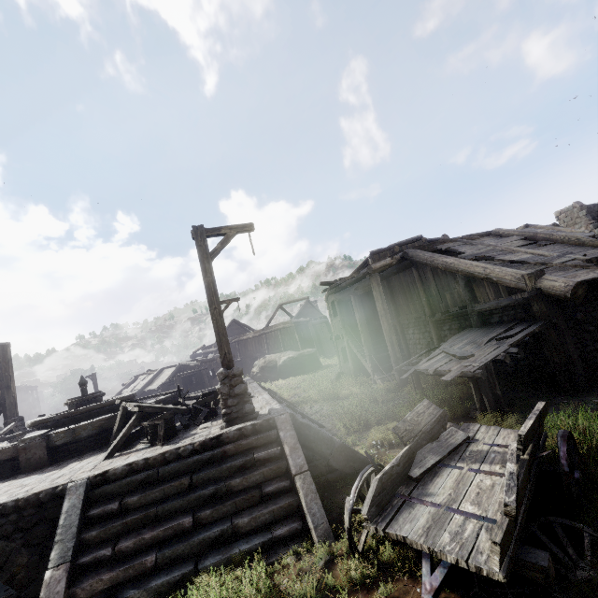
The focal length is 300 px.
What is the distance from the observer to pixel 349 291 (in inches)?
595

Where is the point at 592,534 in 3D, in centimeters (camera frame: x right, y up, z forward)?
(328, -263, 334)

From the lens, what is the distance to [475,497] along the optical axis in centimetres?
369

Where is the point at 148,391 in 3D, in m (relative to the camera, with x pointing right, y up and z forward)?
(-13.12, -8.00, 26.00)

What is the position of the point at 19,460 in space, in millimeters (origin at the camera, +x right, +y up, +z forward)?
(-6994, -4028, 7473)

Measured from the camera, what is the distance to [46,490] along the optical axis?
200 inches

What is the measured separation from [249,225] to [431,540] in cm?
691

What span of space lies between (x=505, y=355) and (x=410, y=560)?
559 cm

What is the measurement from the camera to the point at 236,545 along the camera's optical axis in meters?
4.57

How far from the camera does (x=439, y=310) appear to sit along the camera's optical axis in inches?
492

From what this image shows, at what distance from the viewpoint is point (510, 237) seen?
13195 mm

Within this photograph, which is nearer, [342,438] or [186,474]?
[186,474]

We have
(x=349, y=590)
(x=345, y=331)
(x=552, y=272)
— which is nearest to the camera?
(x=349, y=590)

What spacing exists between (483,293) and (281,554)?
382 inches

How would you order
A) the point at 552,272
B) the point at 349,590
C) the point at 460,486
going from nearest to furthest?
1. the point at 349,590
2. the point at 460,486
3. the point at 552,272

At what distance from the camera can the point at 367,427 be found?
29.2ft

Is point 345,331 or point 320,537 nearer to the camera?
point 320,537

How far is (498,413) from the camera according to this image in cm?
710

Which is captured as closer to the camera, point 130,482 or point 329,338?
point 130,482

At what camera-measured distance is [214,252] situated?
24.3ft

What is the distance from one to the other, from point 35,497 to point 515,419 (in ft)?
30.8

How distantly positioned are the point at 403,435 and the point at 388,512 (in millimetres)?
1353

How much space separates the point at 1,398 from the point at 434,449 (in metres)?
27.5
